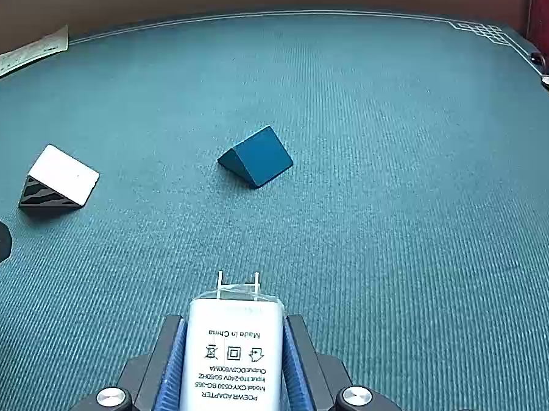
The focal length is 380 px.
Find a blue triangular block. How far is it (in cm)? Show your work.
Pixel: (257, 156)
Endpoints: (234, 175), (282, 144)
Apparent size = √((282 - 234)² + (175 - 144)²) = 57 px
True size ≈ 3.4 cm
Depth = focal length · true size / apparent size = 380 · 3.4 / 57 = 22.7 cm
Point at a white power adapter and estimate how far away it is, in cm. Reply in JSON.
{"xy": [231, 375], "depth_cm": 9.8}
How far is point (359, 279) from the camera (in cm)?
16.3
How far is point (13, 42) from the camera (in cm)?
54.1
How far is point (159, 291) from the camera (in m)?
0.173
